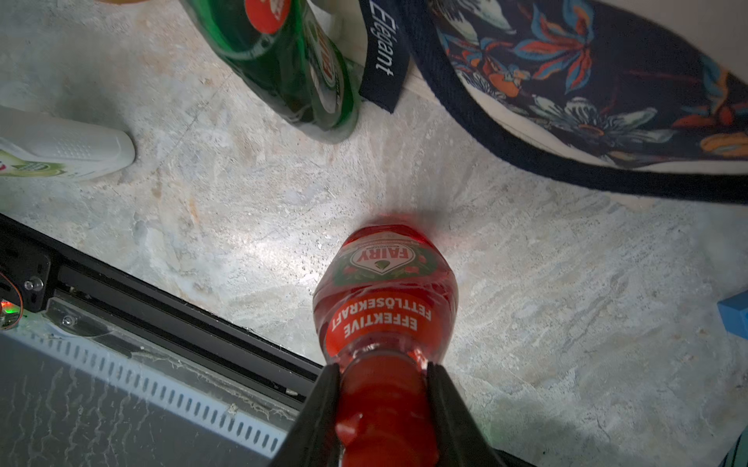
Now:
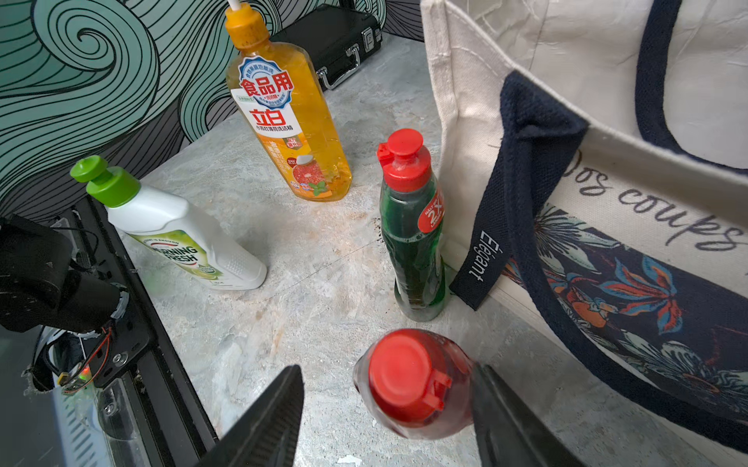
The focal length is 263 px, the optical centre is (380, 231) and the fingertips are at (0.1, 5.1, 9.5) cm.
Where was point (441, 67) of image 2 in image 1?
out of view
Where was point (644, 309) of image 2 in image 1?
[556, 68]
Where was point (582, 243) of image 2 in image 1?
out of view
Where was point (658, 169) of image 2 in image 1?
out of view
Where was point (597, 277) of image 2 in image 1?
[511, 38]
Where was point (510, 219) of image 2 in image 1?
out of view
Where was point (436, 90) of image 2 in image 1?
out of view
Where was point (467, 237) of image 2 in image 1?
[359, 14]
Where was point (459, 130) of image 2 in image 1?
out of view
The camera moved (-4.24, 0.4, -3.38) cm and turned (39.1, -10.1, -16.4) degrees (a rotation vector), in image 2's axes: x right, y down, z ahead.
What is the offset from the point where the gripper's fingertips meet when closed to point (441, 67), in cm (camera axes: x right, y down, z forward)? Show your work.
Match in image 1: out of view, so can't triangulate
Depth by eye ≈ 15.8 cm
Right of the camera ≈ 3.7 cm
Down from the camera ≈ -9.2 cm
Offset = (right, down, depth) - fingertips = (3.7, -9.2, 15.8) - (0.1, 5.1, 9.5) = (3.6, -14.3, 6.3) cm
Would the fingertips close on that exact spot? no
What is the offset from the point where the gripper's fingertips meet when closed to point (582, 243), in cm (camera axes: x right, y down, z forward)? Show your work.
Match in image 1: out of view, so can't triangulate
Depth by eye ≈ 17.0 cm
Right of the camera = (x - centre x) * depth / focal length = (582 - 380) * 17.0 / 263 = 13.1 cm
Down from the camera = (y - centre y) * depth / focal length = (243 - 231) * 17.0 / 263 = 0.8 cm
Offset = (right, down, depth) - fingertips = (13.1, 0.8, 17.0) - (0.1, 5.1, 9.5) = (13.0, -4.3, 7.5) cm
Would the fingertips close on that exact spot? no
